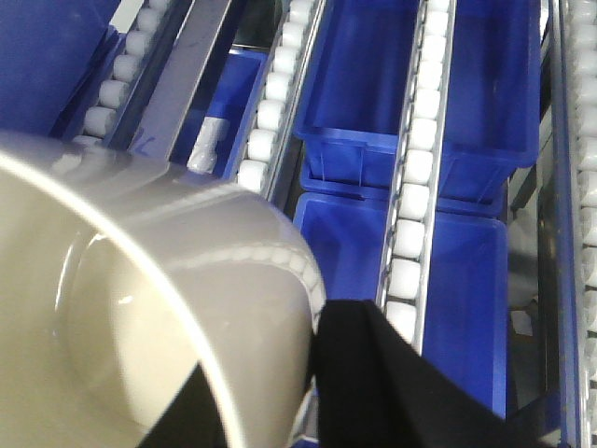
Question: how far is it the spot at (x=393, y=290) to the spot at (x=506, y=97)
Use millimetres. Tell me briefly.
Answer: Just about 545 mm.

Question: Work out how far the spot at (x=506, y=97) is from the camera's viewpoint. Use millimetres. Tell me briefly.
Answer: 776 mm.

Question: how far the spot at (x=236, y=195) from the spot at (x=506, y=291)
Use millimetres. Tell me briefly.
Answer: Close to 689 mm.

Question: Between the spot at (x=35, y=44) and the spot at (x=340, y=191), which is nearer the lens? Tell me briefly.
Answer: the spot at (x=35, y=44)

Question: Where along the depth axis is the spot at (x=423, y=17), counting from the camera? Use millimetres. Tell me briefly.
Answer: 487 mm or so.

